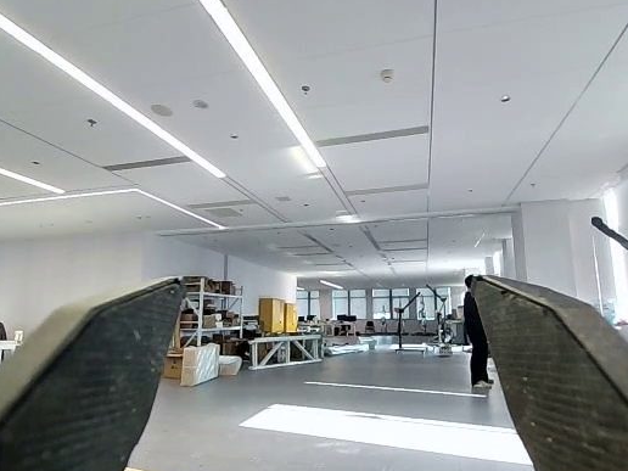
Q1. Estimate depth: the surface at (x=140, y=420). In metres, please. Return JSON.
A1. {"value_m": 0.075}

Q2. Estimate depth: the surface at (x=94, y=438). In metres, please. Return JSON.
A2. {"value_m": 0.062}

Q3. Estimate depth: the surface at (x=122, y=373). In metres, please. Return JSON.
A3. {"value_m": 0.069}

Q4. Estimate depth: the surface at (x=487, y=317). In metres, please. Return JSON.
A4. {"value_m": 0.089}

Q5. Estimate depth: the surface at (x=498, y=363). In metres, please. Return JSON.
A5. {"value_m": 0.084}

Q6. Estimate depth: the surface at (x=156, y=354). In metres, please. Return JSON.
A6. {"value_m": 0.082}

